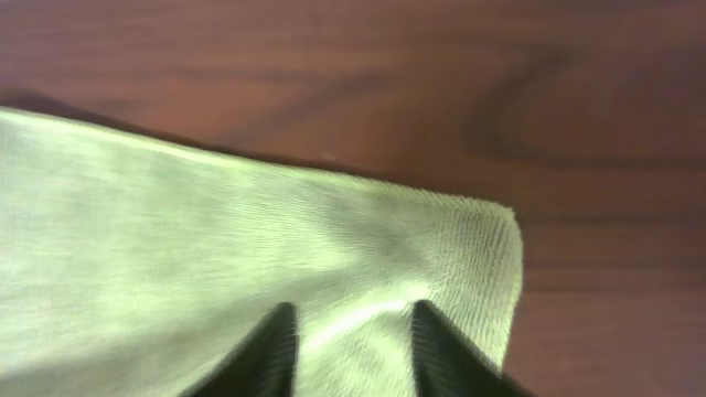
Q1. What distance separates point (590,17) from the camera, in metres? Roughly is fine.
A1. Around 0.15 metres.

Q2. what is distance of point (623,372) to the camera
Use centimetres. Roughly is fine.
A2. It's 14 centimetres away.

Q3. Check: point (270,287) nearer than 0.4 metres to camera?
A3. yes

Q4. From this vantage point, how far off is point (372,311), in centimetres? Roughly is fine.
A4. Somewhere near 14 centimetres.

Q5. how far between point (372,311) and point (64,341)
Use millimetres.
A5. ~147 millimetres

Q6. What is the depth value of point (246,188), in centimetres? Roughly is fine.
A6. It's roughly 16 centimetres from the lens.

